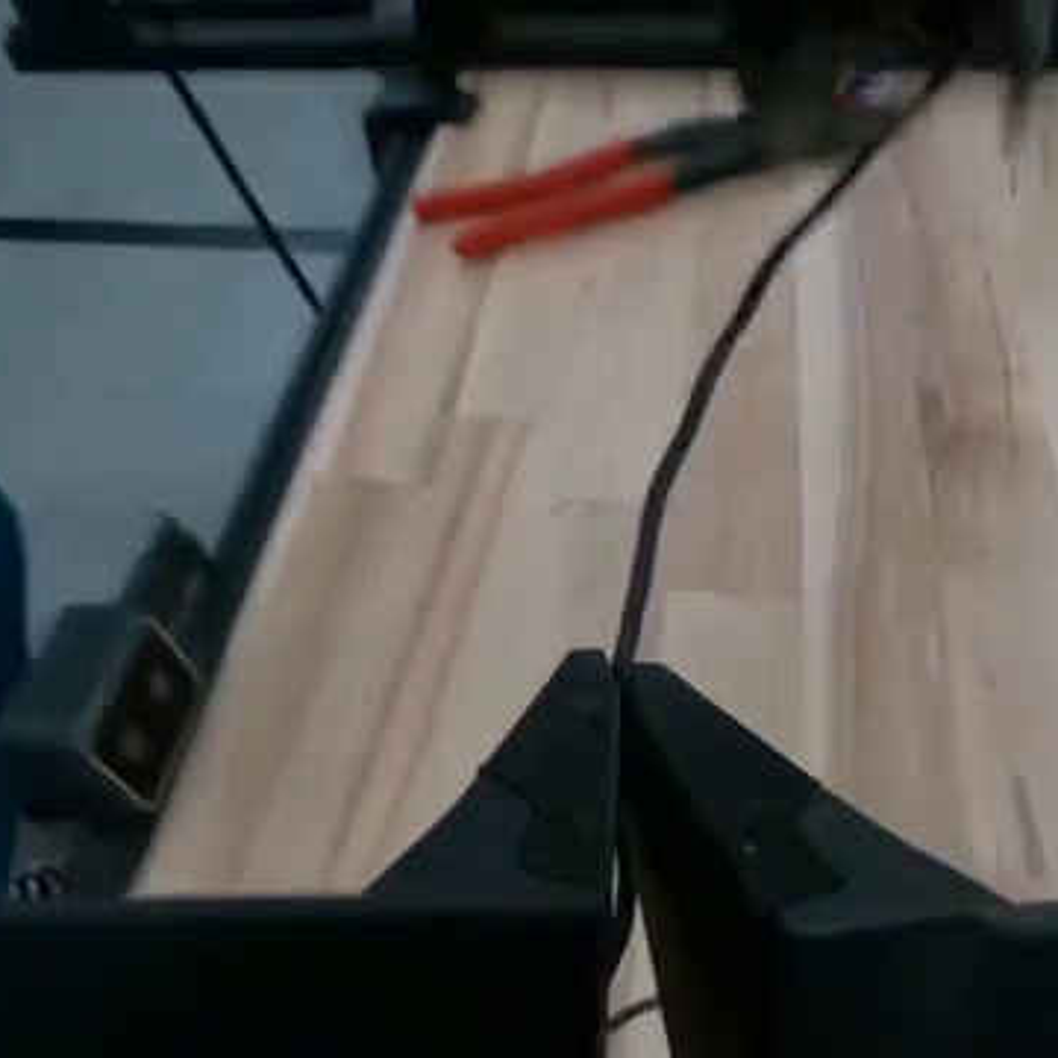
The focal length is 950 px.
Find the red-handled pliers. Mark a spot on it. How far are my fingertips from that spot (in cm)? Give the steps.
Where the fingertips would meet: at (623, 696), depth ≈ 10.9 cm
Red-handled pliers: at (697, 151), depth ≈ 45.7 cm
Ahead = object depth − fingertip depth = 45.7 − 10.9 = 34.8 cm
Right of the fingertips ≈ 7.0 cm
Down from the fingertips ≈ -20.3 cm
Total distance = √(ahead² + right² + down²) = √(34.8² + 7.0² + (-20.3)²) = 40.9 cm
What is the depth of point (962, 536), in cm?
31.7
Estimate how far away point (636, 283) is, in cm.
41.0
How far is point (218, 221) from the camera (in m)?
1.797
